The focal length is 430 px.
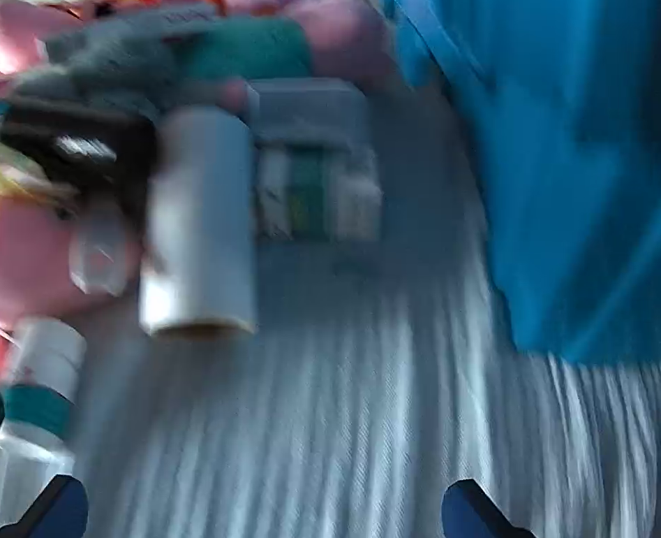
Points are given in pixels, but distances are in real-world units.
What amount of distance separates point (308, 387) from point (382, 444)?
0.124 ft

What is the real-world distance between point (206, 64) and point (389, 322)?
17.3 centimetres

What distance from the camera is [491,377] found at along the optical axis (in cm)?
16.8

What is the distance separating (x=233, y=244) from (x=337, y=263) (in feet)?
0.197

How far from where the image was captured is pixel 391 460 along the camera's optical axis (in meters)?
0.148

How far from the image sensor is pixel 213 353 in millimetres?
178

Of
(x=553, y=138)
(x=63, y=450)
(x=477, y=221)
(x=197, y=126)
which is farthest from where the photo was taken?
(x=477, y=221)

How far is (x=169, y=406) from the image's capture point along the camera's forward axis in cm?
16.2

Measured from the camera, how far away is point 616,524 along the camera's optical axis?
12.6cm

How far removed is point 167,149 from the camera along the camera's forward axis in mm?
166

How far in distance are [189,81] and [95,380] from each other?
0.165m

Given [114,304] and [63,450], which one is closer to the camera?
[63,450]

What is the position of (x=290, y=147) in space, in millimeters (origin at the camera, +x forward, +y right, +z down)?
(206, -18, -60)

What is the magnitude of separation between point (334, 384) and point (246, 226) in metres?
0.073

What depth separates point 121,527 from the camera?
0.129 meters

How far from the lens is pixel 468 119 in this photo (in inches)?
9.71

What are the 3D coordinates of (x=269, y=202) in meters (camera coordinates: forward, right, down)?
(0.194, -0.027, -0.031)

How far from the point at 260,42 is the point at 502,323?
0.206 m

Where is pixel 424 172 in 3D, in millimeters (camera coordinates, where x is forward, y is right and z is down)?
(251, 57, -59)

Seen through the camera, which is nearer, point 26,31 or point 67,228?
point 67,228

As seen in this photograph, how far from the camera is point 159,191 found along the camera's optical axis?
16.3cm

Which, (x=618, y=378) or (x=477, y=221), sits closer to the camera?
(x=618, y=378)

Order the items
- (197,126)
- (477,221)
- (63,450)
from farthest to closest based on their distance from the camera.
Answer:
(477,221) → (197,126) → (63,450)
